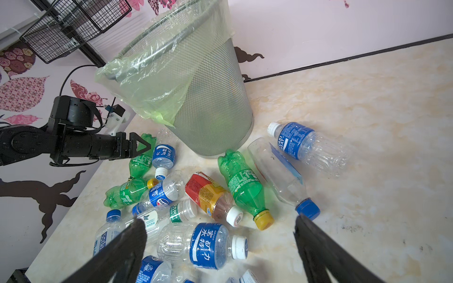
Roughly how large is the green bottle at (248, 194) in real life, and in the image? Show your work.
True size ≈ 16.2 cm
Opposite edges: (227, 150), (265, 228)
Size in pixels = √((265 − 227)² + (228 − 150)²) = 87 px
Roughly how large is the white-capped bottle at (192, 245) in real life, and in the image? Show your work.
True size ≈ 16.0 cm
Opposite edges: (157, 244), (247, 247)
Size in pixels = √((247 − 157)² + (247 − 244)²) = 90 px
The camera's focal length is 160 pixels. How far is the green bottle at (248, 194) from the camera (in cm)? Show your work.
Depth = focal length × true size ÷ size in pixels = 160 × 16.2 ÷ 87 = 29.8 cm
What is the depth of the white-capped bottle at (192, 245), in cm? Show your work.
Depth = focal length × true size ÷ size in pixels = 160 × 16.0 ÷ 90 = 28.4 cm
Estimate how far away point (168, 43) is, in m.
0.214
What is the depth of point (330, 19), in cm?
42.9
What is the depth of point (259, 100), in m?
0.497
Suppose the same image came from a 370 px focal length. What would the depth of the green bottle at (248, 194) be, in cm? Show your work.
Depth = focal length × true size ÷ size in pixels = 370 × 16.2 ÷ 87 = 68.9 cm
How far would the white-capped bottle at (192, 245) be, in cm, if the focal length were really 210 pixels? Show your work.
Depth = focal length × true size ÷ size in pixels = 210 × 16.0 ÷ 90 = 37.3 cm
